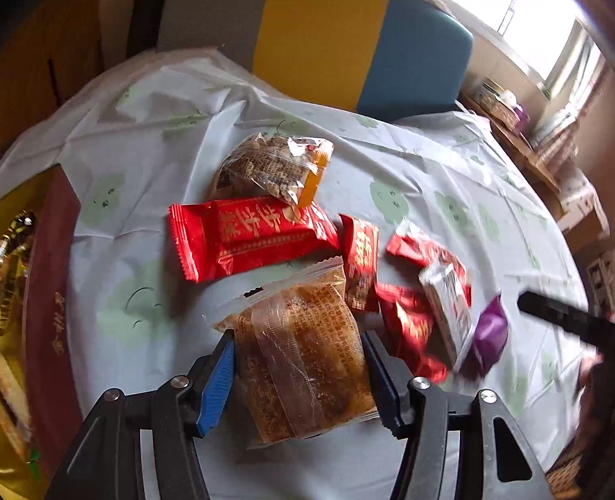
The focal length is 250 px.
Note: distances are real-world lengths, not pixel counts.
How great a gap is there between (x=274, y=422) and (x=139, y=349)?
93 millimetres

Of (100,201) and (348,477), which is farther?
(100,201)

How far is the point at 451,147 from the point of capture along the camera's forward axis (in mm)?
626

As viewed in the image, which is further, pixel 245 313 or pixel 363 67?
pixel 363 67

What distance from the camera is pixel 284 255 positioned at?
16.4 centimetres

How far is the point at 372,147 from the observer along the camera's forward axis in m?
0.279

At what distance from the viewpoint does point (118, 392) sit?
5.5 centimetres

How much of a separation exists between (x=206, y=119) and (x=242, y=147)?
0.087m

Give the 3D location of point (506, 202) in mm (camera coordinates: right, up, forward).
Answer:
(369, 97, 342)

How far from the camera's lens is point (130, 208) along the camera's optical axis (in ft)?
0.527

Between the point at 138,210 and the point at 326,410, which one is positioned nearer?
the point at 326,410

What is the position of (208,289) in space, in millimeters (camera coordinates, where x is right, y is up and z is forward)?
(-62, -24, 145)

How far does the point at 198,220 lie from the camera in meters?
0.155

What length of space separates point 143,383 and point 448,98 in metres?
1.087

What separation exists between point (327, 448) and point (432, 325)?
0.104m

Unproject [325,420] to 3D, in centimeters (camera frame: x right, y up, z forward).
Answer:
(0.8, -6.8, 8.1)

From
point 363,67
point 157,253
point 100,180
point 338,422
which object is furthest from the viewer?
point 363,67

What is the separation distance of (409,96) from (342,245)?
2.760ft

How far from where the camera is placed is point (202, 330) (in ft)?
0.431

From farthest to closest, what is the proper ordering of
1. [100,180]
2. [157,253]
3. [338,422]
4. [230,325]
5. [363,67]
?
[363,67]
[100,180]
[157,253]
[230,325]
[338,422]

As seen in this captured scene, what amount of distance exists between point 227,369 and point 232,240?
84 millimetres

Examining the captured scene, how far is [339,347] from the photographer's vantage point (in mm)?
94

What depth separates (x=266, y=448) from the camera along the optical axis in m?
0.101
